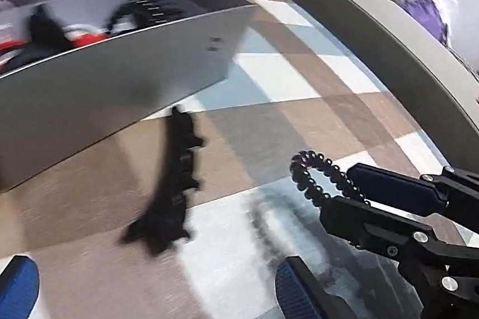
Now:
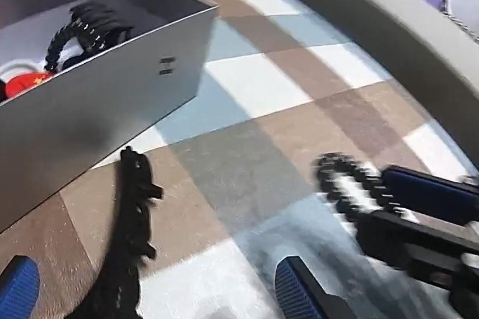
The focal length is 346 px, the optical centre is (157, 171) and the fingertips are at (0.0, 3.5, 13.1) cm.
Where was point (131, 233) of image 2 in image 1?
[182, 169]
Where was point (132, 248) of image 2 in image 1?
[183, 180]
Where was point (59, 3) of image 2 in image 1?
out of view
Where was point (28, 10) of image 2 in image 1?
out of view
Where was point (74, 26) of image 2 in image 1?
[133, 3]
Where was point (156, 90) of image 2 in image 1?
[199, 65]
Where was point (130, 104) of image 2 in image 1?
[178, 72]
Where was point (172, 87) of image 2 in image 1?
[210, 66]
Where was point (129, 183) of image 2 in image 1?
[177, 134]
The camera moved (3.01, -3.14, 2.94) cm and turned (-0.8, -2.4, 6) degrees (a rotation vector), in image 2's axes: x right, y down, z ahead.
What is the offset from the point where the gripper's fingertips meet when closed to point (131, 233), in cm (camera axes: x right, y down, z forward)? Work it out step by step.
In image 1: (182, 169)
Lens distortion: small
Without the rotation = (182, 169) rotated by (0.8, 2.4, -6) degrees = (196, 161)
Disparity in y = 161 − 233 = -72 px
Pixels from centre = 161 − 171 = -10 px
Depth = (focal length × move down − pixels from centre × move ahead) / disparity = (346 × (-3.14) − (-10) × 2.94) / (-72) = (-1086.44 − (-29.4)) / (-72) = -1057.04 / (-72) = 14.7 cm
Right of the camera = (x − centre x) × depth / focal length = (131 − 157) × 14.7 / 346 = -1.1 cm
Down from the camera = (y − centre y) × depth / focal length = (233 − 171) × 14.7 / 346 = 2.6 cm
From the fingertips = (right, down, depth) − fingertips = (-1.1, 2.6, 14.7) − (0.0, 3.5, 13.1) = (-1.1, -0.9, 1.6) cm
Would the fingertips close on that exact spot? no
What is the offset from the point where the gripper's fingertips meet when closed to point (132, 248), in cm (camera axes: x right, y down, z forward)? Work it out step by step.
In image 1: (183, 180)
Lens distortion: small
Without the rotation = (183, 180) rotated by (0.8, 2.4, -6) degrees = (198, 172)
Disparity in y = 172 − 248 = -76 px
Pixels from centre = 172 − 171 = 1 px
Depth = (focal length × move down − pixels from centre × move ahead) / disparity = (346 × (-3.14) − 1 × 2.94) / (-76) = (-1086.44 − 2.94) / (-76) = -1089.38 / (-76) = 14.3 cm
Right of the camera = (x − centre x) × depth / focal length = (132 − 157) × 14.3 / 346 = -1.0 cm
Down from the camera = (y − centre y) × depth / focal length = (248 − 171) × 14.3 / 346 = 3.2 cm
From the fingertips = (right, down, depth) − fingertips = (-1.0, 3.2, 14.3) − (0.0, 3.5, 13.1) = (-1.0, -0.3, 1.2) cm
Would the fingertips close on that exact spot? maybe
